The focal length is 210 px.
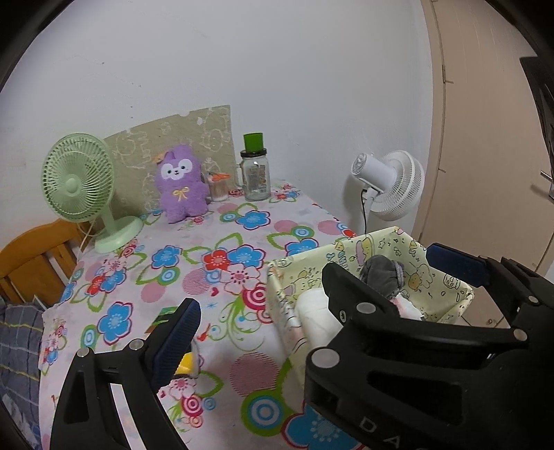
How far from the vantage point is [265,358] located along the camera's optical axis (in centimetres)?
23.1

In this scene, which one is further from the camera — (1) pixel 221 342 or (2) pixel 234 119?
(2) pixel 234 119

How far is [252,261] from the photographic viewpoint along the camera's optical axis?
38.2cm

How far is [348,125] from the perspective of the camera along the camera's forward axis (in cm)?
71.8

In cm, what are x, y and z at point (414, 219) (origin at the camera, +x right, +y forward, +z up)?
(86.4, 115.8, 14.4)

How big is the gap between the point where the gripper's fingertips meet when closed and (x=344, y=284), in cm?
5.0

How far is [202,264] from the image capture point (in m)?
0.379

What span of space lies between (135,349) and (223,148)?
2.138ft

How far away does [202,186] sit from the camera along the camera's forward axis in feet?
1.789

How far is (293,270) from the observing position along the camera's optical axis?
0.236 metres

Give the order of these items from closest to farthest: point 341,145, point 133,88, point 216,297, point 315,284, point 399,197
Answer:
point 315,284
point 216,297
point 133,88
point 399,197
point 341,145

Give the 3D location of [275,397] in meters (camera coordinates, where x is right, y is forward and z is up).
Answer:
(-0.004, 0.190, -0.171)

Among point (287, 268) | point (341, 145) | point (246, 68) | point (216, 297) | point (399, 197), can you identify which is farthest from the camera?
point (341, 145)

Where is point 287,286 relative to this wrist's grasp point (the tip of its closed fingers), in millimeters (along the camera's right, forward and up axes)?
(9, 115, -18)

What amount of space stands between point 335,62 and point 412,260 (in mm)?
749

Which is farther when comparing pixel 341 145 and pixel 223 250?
pixel 341 145

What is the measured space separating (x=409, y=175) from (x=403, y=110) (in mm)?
450

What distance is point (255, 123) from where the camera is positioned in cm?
60.4

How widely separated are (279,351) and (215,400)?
0.331 feet

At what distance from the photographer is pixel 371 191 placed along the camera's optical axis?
0.727m

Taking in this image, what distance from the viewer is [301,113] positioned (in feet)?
2.081

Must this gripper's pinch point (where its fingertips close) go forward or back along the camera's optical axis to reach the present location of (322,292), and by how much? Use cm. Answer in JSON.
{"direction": "forward", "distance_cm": 11.4}

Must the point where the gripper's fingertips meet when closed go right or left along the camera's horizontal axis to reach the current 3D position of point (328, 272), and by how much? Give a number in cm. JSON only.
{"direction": "right", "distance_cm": 2.6}

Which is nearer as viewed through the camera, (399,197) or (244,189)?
(244,189)

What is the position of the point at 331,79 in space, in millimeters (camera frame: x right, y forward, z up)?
(190, 590, 589)

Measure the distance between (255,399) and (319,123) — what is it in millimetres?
793

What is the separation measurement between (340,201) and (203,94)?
2.258 ft
